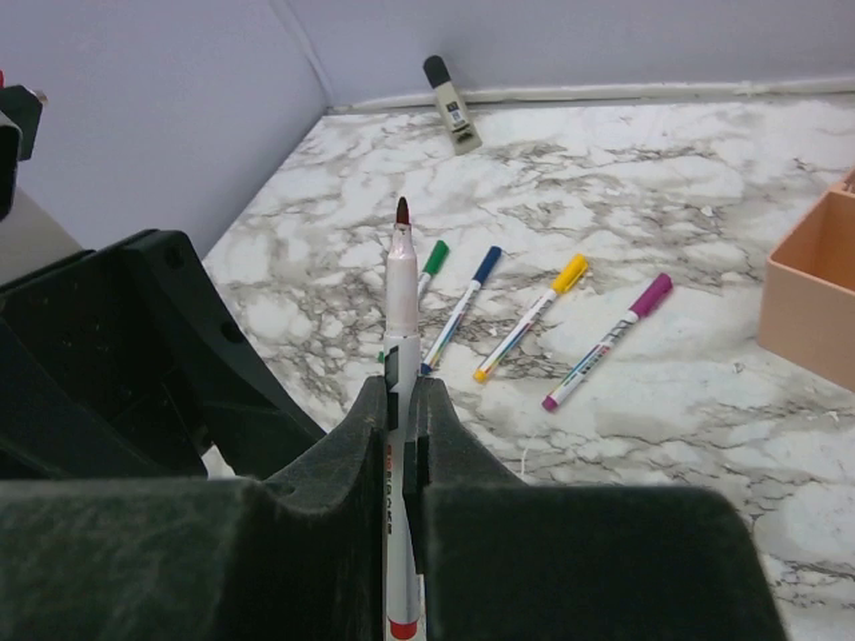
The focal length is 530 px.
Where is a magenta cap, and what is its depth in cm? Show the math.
Position in the image: (648, 301)
Opposite edges: (637, 314), (669, 278)
Span in the image = √((669 − 637)² + (314 − 278)²) = 48 px
Actual span ≈ 3.8 cm
Distance = focal length × actual span ÷ span in the image = 530 × 3.8 ÷ 48 = 42.0 cm
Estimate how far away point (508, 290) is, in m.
0.47
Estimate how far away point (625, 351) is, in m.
0.39
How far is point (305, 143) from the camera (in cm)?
79.5
